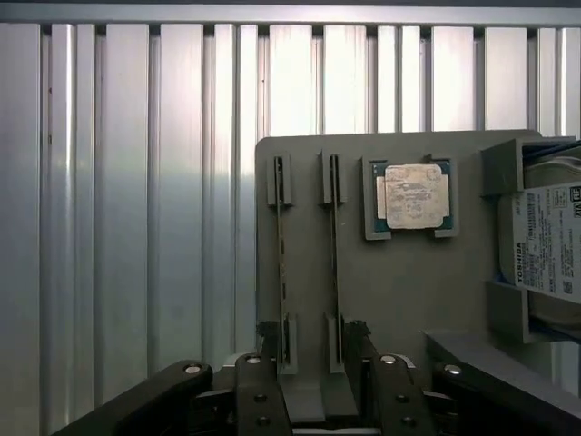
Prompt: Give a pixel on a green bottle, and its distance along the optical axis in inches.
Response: Green bottle not found

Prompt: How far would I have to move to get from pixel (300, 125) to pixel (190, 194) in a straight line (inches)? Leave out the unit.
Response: 3.7

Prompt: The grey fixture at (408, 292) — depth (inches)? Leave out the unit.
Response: 9.9

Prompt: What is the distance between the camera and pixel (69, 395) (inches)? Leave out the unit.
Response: 10.0

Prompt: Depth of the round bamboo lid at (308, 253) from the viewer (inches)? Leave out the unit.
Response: Round bamboo lid not visible

